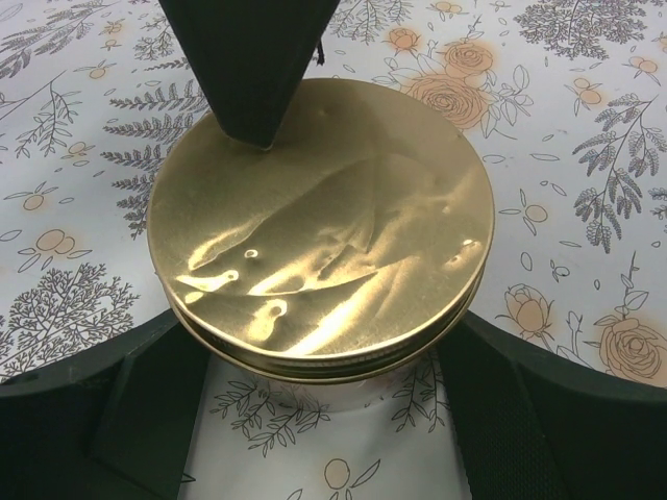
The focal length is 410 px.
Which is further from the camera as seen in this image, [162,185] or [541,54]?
[541,54]

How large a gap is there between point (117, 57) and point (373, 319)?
231 millimetres

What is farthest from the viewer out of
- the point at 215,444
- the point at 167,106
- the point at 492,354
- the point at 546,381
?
the point at 167,106

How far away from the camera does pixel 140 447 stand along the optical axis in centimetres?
9.0

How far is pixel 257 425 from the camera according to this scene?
134 mm

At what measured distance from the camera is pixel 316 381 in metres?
0.085

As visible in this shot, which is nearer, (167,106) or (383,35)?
(167,106)

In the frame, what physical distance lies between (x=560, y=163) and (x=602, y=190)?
0.022 metres

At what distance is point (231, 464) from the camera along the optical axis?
12.8 cm

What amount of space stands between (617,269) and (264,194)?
0.149 metres

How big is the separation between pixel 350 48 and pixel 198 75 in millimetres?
173

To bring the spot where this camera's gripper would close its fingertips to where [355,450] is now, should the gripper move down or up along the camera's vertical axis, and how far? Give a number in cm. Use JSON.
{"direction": "down", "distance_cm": 4.5}

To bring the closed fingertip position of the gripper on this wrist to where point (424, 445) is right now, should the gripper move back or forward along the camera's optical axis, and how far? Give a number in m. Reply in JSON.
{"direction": "back", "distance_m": 0.019}

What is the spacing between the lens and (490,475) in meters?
0.095

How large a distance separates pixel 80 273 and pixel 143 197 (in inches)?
1.62

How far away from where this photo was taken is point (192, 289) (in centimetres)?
8.5

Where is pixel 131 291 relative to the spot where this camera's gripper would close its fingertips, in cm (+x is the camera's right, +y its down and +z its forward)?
(-7.3, -0.4, 0.8)

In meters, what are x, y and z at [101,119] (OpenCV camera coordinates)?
(-0.113, -0.068, 0.204)

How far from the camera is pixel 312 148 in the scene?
0.336 feet

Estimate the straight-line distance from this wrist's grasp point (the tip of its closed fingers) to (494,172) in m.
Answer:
0.104

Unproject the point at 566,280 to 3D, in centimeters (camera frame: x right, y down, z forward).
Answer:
(9.5, 1.1, 16.0)

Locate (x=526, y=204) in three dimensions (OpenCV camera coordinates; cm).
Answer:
(8.8, -2.2, 17.8)

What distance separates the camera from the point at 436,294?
0.083 metres

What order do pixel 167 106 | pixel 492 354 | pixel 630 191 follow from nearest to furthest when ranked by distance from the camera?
pixel 492 354 → pixel 630 191 → pixel 167 106

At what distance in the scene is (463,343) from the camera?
11.3cm

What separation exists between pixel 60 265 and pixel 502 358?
6.46 inches

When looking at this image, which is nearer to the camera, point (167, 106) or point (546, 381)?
point (546, 381)
